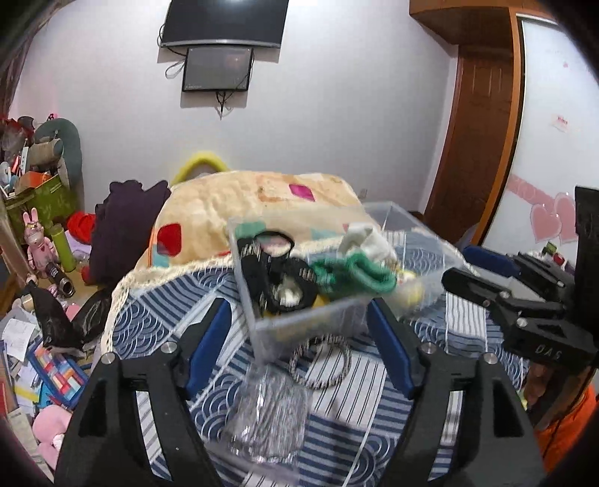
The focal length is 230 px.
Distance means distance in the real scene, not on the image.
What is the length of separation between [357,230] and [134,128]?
58.72 inches

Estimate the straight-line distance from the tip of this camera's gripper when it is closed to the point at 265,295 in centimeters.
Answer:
5.1

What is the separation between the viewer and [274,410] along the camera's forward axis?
13.9 cm

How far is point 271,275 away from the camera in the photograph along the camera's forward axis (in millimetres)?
184

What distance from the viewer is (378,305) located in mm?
103

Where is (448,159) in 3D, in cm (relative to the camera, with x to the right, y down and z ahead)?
(151.0, -84.2, 187.5)

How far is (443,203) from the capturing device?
203.6 cm

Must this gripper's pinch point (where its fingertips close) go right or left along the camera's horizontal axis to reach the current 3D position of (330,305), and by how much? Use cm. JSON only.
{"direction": "right", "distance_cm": 2.4}

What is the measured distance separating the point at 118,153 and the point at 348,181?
1749 millimetres

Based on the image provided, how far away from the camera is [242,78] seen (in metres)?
1.063

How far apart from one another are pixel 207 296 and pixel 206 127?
1319 millimetres

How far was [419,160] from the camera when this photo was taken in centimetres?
197.3

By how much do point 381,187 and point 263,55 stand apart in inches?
58.98

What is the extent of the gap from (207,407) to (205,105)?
4.831 ft

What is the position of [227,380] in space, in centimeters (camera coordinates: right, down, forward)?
(-6.8, 12.9, 18.0)

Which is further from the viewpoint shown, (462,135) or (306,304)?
(462,135)

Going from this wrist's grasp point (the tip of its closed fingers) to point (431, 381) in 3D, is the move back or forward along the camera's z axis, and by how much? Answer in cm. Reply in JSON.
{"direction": "back", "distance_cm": 7.5}

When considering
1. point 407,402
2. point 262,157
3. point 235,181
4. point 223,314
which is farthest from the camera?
point 262,157

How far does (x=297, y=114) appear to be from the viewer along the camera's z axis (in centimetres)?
137.6

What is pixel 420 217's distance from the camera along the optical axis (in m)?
2.334

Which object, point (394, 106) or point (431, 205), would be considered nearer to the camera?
point (394, 106)

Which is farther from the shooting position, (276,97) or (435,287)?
(276,97)

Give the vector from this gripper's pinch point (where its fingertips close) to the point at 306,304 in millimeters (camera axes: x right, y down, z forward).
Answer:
(6, 13, 41)

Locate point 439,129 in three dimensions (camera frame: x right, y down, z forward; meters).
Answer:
(1.450, -1.171, 1.857)

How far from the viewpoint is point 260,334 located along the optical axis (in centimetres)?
15.7

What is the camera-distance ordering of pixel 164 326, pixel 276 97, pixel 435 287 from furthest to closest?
pixel 276 97 > pixel 435 287 > pixel 164 326

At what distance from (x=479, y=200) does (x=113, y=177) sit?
9.576 feet
